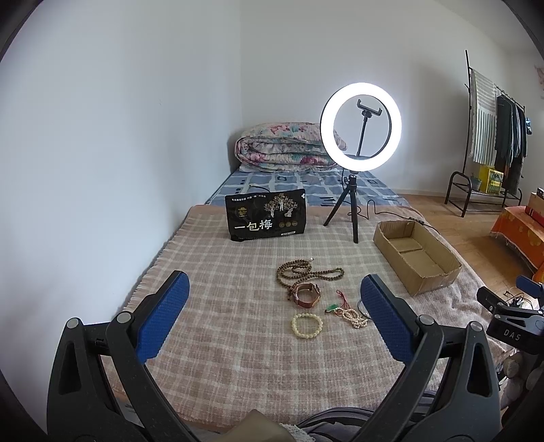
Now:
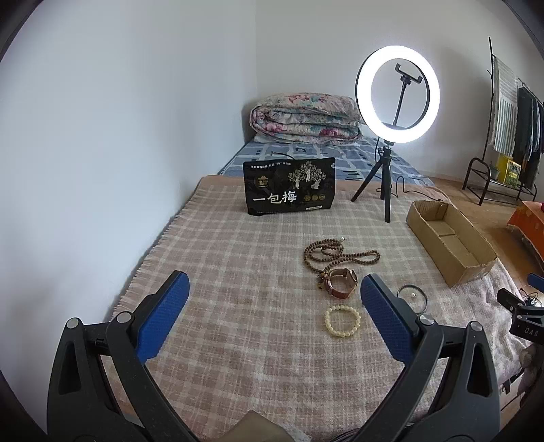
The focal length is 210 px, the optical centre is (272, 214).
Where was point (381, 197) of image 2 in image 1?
[352, 220]
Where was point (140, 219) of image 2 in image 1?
[139, 244]
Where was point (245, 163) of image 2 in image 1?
[226, 197]
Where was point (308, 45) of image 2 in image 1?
[290, 74]
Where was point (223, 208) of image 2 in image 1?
[209, 234]
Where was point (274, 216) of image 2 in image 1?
[253, 241]
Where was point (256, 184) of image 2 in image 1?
[237, 214]
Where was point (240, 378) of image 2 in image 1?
[221, 369]
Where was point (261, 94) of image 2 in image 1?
[245, 124]
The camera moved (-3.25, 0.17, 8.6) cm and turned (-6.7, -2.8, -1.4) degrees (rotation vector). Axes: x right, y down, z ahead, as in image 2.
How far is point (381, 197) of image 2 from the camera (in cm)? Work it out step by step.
Same point in image 1: (352, 220)
Lens distortion: too large to triangulate
Depth ~ 62.2 cm
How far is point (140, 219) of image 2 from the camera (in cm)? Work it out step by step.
Same point in image 1: (139, 244)
Lens distortion: too large to triangulate
Depth ~ 40.7 cm
